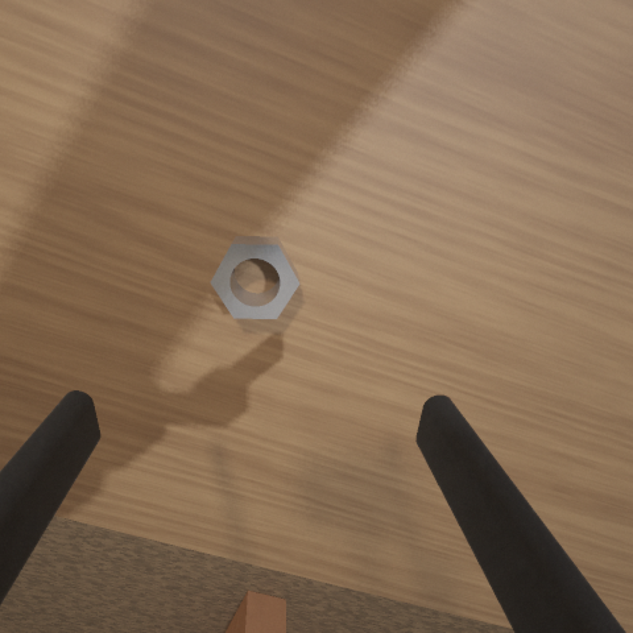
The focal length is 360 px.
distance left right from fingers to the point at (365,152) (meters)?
right: 0.049
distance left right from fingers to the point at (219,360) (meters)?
left: 0.027
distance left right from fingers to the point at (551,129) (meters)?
right: 0.134
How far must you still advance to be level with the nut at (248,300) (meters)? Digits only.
0.096
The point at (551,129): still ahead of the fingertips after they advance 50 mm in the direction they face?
yep
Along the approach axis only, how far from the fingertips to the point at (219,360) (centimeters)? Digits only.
10.9
